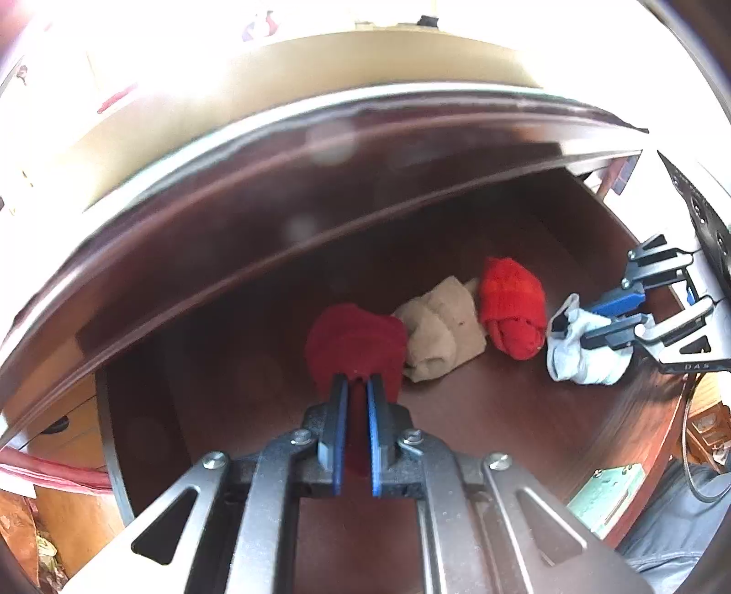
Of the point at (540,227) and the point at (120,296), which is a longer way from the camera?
the point at (540,227)
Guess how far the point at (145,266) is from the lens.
94 mm
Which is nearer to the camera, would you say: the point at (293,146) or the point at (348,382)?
the point at (293,146)
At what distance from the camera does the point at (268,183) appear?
99 mm
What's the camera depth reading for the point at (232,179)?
88 mm
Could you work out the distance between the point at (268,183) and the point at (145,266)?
64 mm
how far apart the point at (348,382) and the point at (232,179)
95 mm
